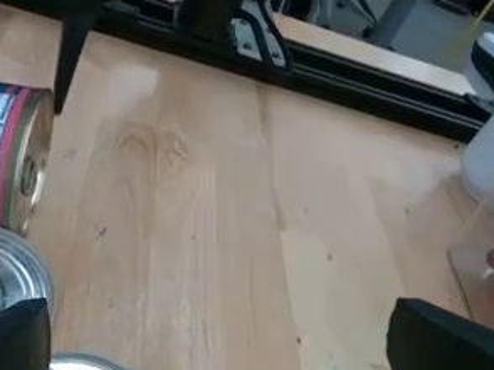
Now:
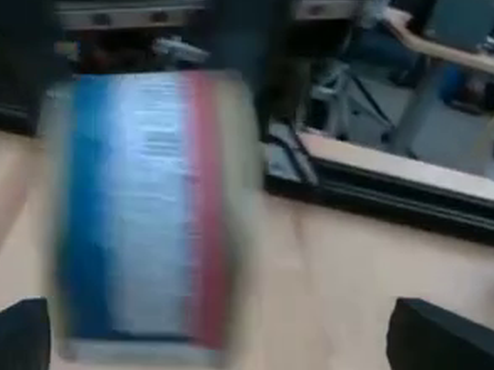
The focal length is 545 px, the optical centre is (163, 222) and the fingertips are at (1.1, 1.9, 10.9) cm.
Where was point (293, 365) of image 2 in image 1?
[244, 236]
